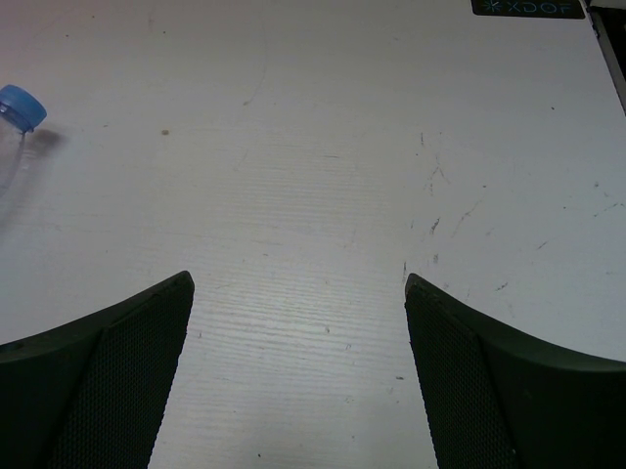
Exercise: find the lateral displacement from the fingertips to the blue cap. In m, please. Left 0.218 m.
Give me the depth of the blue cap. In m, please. Approximately 0.288 m.
